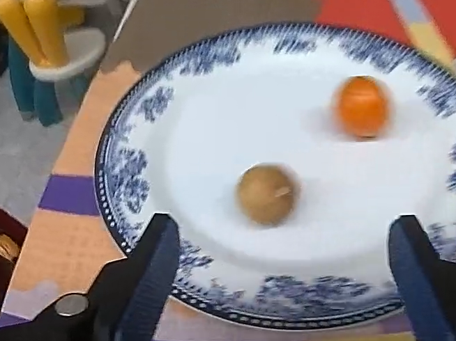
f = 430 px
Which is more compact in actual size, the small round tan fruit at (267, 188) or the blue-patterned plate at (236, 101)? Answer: small round tan fruit
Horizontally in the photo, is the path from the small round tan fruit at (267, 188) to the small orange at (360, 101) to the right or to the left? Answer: right
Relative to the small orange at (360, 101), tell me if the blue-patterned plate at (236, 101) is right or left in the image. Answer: left
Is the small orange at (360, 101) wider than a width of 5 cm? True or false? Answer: False.
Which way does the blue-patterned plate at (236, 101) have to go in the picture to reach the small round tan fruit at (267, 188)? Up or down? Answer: down
